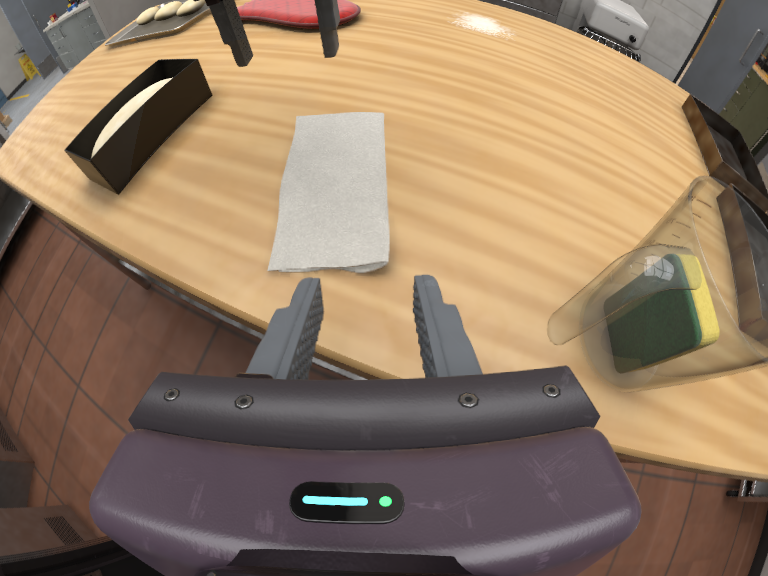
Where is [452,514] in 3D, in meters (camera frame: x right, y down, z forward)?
(0.011, 0.036, 0.045)

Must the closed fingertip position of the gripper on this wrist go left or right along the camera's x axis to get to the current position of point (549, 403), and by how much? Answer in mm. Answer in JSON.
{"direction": "right", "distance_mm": 45}

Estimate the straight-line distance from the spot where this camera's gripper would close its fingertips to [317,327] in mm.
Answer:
32

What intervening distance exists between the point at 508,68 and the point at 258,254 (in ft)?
1.422

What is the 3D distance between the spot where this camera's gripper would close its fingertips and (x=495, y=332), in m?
0.126

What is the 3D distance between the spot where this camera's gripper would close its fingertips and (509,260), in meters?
0.156

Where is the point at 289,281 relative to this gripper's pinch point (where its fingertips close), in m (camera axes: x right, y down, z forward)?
(-0.067, -0.008, 0.096)

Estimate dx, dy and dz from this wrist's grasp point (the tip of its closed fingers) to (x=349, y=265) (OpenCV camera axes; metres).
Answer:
(-0.019, -0.020, 0.094)

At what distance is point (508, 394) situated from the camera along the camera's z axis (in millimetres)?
70

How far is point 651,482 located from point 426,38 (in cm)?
164.6

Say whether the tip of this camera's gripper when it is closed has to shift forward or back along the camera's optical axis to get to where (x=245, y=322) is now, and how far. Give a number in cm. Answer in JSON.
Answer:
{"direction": "forward", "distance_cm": 10.2}

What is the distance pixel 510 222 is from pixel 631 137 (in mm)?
290

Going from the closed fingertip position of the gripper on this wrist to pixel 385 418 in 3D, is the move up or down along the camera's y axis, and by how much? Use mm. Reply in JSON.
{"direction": "down", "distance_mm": 24}

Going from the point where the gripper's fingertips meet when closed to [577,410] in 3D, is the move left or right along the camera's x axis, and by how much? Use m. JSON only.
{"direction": "right", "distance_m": 0.051}

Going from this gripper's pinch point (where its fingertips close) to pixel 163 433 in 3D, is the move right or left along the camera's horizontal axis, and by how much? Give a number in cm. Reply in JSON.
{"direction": "left", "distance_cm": 4.1}

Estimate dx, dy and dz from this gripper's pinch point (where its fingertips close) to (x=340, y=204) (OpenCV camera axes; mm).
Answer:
(-30, -76, 123)

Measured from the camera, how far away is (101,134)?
28.4 centimetres

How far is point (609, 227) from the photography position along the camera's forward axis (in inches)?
11.20

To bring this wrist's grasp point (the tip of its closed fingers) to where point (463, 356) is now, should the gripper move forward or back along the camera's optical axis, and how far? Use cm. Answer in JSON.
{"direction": "back", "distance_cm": 6.1}

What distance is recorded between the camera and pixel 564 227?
0.283m
